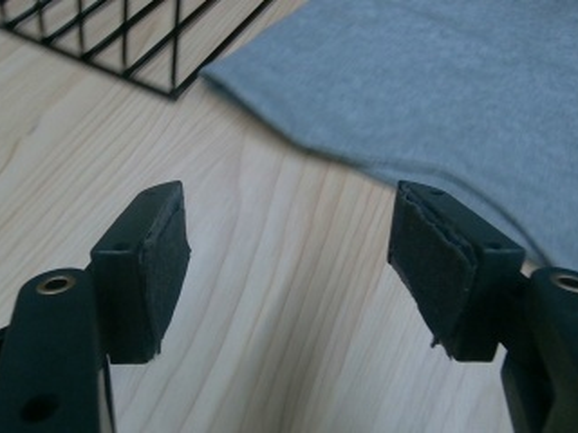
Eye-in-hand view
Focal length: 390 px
How much distance lies between the surface at (248, 103) and the surface at (259, 370), point to point, in metres? Roughly is fine. Just the number. 0.13
Between the surface at (329, 383) and the surface at (472, 240), which is further from where the shot was taken? surface at (329, 383)
what is distance of the surface at (259, 370) to the camera
I need it in metres. Roughly is fine. Just the number. 0.14
